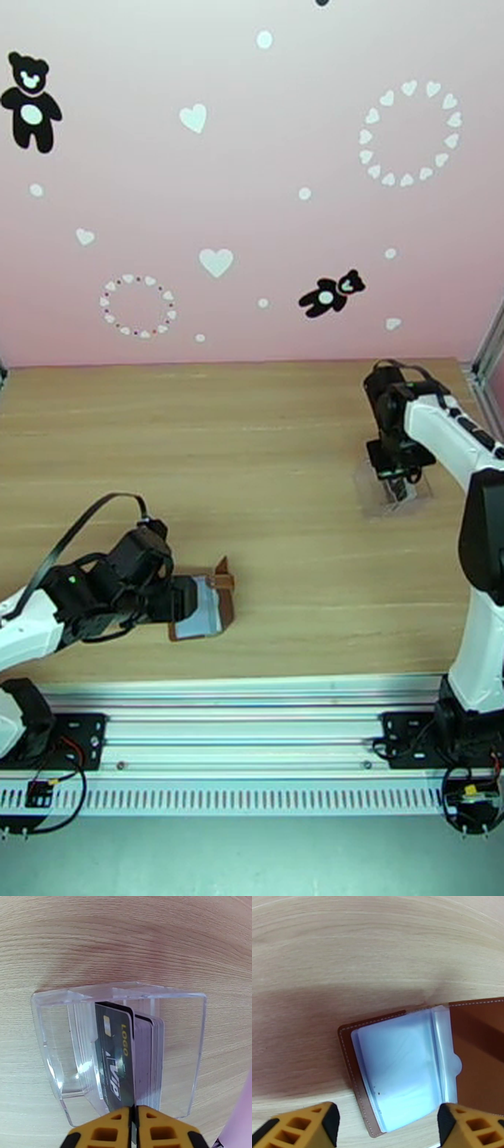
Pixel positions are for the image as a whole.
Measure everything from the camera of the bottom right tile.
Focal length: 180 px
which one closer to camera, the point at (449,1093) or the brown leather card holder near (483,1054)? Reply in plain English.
The closer one is the brown leather card holder near (483,1054).
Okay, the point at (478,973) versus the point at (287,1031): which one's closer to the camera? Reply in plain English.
The point at (287,1031) is in front.
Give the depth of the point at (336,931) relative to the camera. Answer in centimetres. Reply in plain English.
Estimated at 12.5 centimetres.
